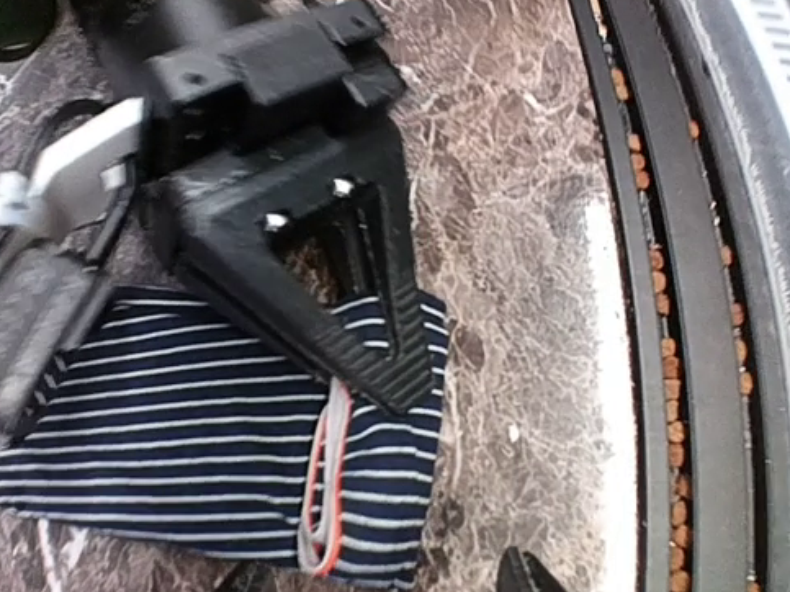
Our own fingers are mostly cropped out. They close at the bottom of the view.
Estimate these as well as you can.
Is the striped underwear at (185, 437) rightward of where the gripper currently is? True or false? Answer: False
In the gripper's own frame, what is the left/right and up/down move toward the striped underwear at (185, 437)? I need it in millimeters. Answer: Left by 68 mm / down by 35 mm
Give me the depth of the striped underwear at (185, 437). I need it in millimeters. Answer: About 181 mm
